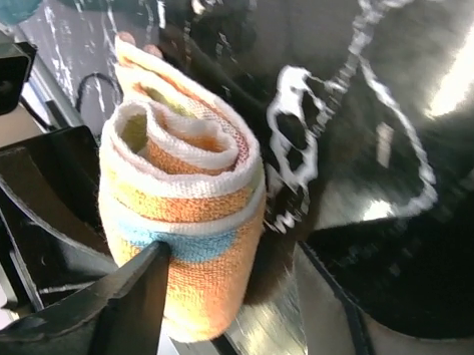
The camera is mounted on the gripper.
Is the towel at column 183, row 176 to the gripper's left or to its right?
Left
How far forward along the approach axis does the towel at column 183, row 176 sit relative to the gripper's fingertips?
0.6 cm
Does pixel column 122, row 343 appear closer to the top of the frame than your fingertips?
No
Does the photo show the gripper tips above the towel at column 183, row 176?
No
